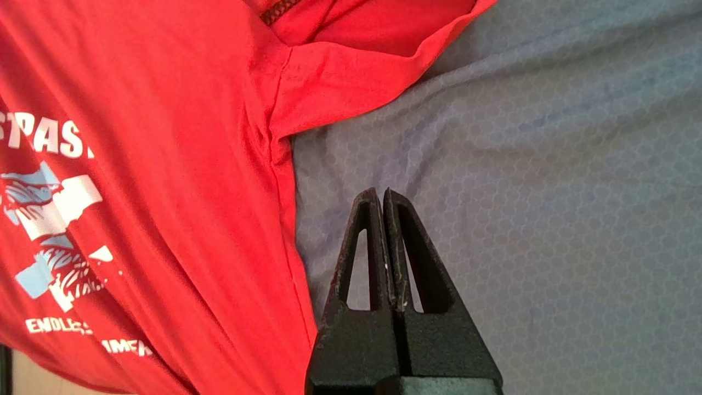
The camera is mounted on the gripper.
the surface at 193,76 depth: 220 mm
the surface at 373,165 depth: 212 mm
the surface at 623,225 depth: 191 mm
